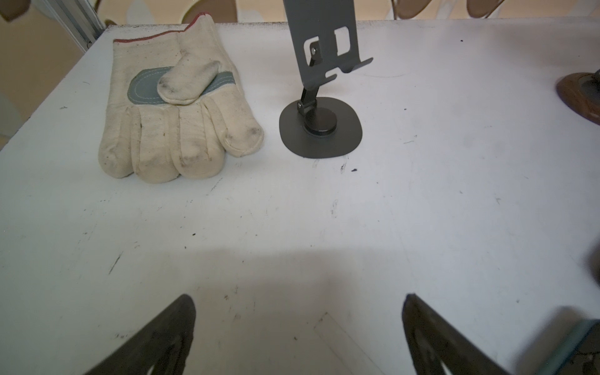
straight-line distance the work glove at 175,107 to the spot at 384,93: 8.7 inches.
the work glove at 175,107 depth estimate: 8.0 inches.
the spot at 146,93–the spot at 98,285 distance: 6.8 inches.
depth excess of the spot at 384,93 over the spot at 133,316: 4.4 inches.
